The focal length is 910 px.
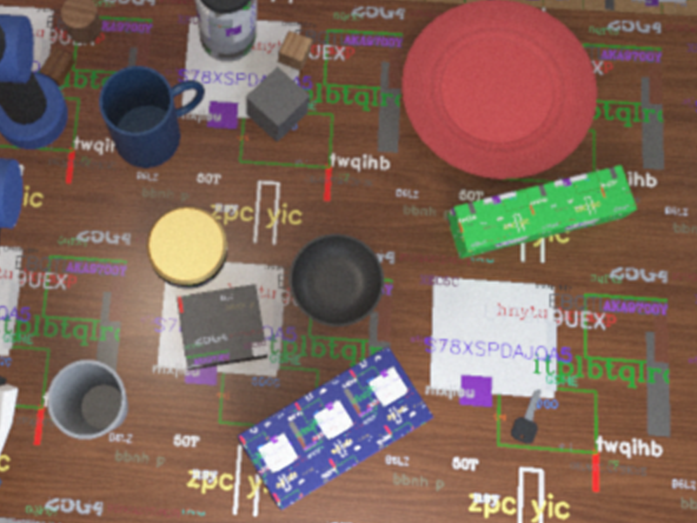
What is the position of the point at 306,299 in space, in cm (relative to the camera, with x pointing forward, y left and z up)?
(97.4, 4.5, -4.1)

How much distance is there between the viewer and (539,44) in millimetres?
1067

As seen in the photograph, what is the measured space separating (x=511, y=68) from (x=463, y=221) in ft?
0.66

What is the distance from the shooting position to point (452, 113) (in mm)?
1043

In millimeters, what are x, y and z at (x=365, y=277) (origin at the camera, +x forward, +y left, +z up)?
(988, -17, -17)

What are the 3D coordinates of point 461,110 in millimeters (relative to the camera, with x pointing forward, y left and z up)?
(1045, -123, 167)

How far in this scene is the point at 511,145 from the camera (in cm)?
103.9

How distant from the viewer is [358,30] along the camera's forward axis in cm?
105.9

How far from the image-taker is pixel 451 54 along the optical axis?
3.467ft

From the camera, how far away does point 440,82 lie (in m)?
1.05

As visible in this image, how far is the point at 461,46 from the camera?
1061 mm

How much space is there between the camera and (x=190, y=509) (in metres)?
0.92

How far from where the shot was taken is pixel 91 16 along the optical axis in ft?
3.24
